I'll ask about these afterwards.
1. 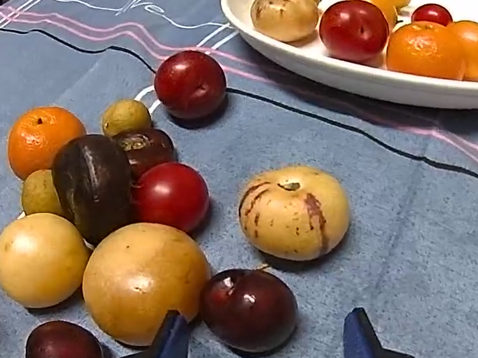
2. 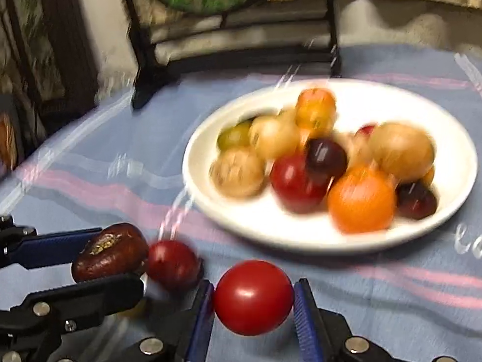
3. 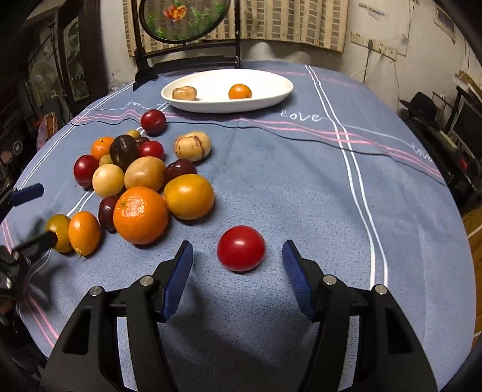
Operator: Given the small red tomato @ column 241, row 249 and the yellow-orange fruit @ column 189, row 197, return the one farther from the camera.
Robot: the yellow-orange fruit
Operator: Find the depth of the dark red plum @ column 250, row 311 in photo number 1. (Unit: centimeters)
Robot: ~12.2 centimetres
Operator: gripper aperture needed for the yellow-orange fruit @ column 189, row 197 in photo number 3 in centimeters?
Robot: ~3.8 centimetres
